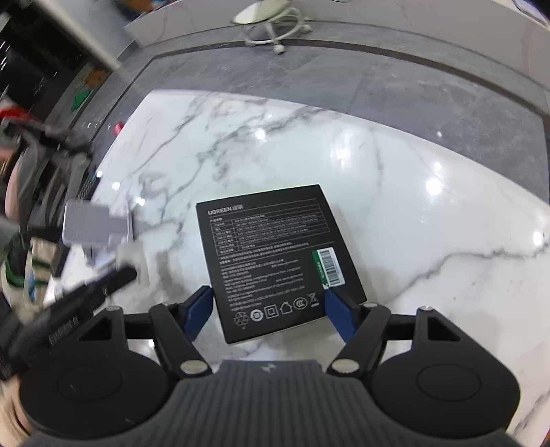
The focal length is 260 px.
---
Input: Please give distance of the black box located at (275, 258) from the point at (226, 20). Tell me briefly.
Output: roughly 1670 millimetres
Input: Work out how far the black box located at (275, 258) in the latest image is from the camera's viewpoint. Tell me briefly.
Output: Maybe 131 millimetres.
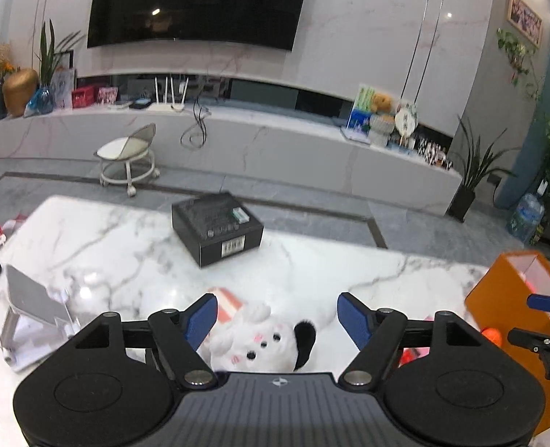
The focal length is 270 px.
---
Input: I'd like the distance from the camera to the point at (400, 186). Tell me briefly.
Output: Around 1466 millimetres.
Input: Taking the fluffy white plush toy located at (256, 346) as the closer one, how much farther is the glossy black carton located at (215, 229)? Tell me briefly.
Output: That's about 148 millimetres.
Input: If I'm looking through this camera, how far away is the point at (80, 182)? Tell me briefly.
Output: Estimated at 1165 millimetres.
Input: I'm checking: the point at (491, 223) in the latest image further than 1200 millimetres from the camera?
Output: Yes
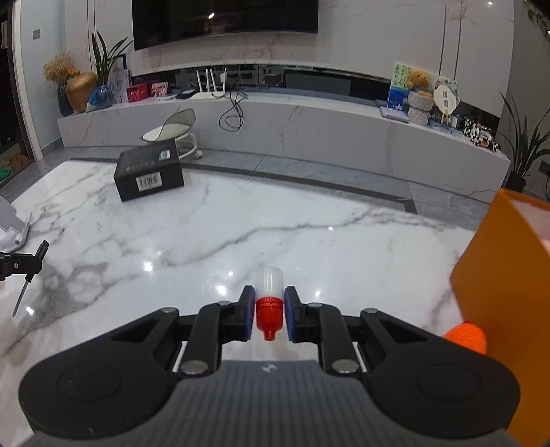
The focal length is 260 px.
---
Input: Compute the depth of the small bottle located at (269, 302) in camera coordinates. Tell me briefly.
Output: Estimated at 125 millimetres.
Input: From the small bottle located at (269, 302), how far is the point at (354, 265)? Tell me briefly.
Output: Looks like 152 millimetres.
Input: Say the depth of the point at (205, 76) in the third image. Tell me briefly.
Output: Somewhere near 1362 millimetres.
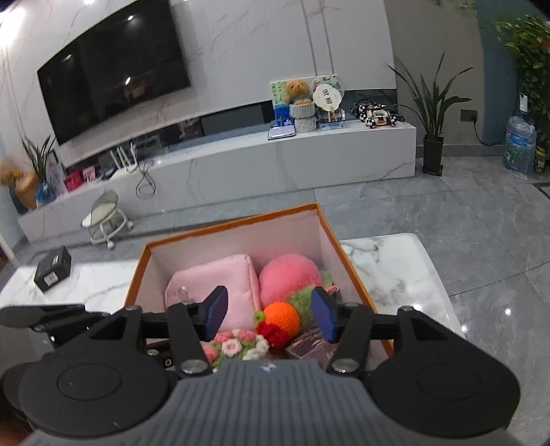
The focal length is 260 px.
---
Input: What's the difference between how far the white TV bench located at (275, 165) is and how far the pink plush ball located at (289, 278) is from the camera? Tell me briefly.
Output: Something like 1084 millimetres.
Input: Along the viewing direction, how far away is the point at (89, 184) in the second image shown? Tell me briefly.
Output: Looks like 1168 millimetres.
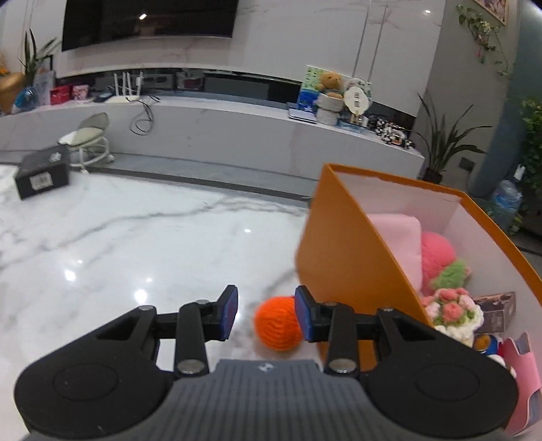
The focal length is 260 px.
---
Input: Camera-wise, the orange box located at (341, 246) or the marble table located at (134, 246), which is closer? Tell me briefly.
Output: The orange box sits closer.
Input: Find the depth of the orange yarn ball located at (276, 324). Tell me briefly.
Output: Close to 149 millimetres.
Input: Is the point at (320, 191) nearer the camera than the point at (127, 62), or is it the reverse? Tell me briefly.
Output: I'd say the point at (320, 191).
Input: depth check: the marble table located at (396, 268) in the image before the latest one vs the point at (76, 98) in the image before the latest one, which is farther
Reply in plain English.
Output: the point at (76, 98) in the image before the latest one
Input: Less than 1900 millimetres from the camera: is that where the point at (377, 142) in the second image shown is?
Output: Yes
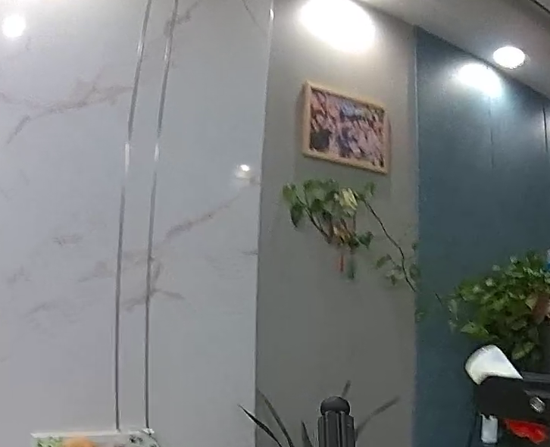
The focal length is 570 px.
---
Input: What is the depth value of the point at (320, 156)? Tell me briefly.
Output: It's about 2234 millimetres away.
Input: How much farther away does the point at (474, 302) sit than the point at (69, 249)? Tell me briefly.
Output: Around 745 millimetres deeper.
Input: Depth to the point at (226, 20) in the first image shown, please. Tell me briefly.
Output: That's 1151 millimetres.
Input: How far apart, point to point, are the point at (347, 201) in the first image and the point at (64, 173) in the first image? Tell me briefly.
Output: That's roughly 1659 millimetres.
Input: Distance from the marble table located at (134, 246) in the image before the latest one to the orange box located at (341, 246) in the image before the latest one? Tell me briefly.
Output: I get 220 millimetres.
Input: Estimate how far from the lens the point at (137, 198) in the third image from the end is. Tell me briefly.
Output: It's roughly 1502 millimetres from the lens.
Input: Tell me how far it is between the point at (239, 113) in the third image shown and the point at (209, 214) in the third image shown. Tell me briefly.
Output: About 1141 millimetres, straight-line.
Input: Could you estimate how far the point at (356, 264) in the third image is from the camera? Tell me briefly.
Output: It's about 252 millimetres away.
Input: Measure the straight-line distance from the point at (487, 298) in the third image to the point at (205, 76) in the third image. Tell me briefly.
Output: 1692 millimetres or so.
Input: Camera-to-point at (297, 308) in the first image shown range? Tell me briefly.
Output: Somewhere near 122 millimetres.
